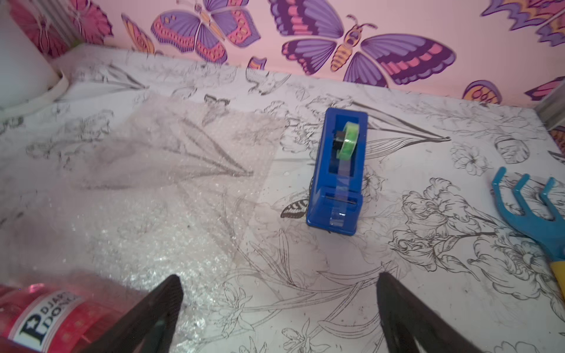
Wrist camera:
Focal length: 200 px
In image terms, the vertical direction the bottle must move to reach the blue plastic tape dispenser is up.
Pushing the bubble wrap at pixel (142, 212) to the bottle moves it, in depth from the camera, closer
The horizontal direction the blue plastic tape dispenser must move in the image to reach the bubble wrap at pixel (142, 212) is left.
Direction to move the gripper sideways, away from the bottle: right.
Considering only the image's vertical axis, the way the bubble wrap at pixel (142, 212) lies from the bottle is up.
